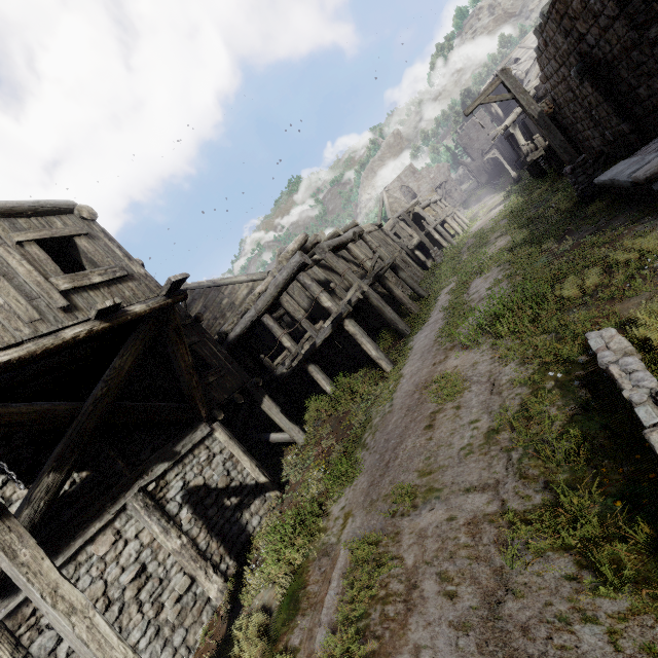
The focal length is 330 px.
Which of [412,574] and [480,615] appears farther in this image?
[412,574]

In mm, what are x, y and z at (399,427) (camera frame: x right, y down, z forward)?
(1411, 1968, 6594)

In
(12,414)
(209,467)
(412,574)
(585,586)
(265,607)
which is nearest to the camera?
(585,586)

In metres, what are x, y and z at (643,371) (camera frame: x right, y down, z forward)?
(2.52, 0.34, 2.64)

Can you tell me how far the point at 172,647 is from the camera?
230 inches

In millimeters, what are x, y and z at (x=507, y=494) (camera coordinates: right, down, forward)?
(1945, 1800, 3588)

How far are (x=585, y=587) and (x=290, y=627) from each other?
12.5ft

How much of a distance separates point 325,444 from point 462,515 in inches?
236

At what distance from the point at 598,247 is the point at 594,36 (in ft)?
22.1

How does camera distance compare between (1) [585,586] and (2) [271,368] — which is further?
(2) [271,368]

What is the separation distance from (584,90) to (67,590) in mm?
17169

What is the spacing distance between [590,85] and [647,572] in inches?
529

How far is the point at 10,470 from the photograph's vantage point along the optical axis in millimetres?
5875

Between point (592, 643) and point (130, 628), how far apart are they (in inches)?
273

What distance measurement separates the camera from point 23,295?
561cm

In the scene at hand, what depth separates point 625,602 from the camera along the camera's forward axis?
2312 millimetres

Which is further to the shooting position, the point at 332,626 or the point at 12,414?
the point at 12,414

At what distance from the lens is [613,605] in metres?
2.34

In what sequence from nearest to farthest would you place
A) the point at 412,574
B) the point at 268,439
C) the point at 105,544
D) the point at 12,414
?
the point at 412,574, the point at 12,414, the point at 105,544, the point at 268,439

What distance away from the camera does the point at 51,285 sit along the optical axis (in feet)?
19.4

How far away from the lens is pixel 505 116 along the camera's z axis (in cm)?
3691

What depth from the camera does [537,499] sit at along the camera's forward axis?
332cm

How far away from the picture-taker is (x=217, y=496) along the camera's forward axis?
783 cm
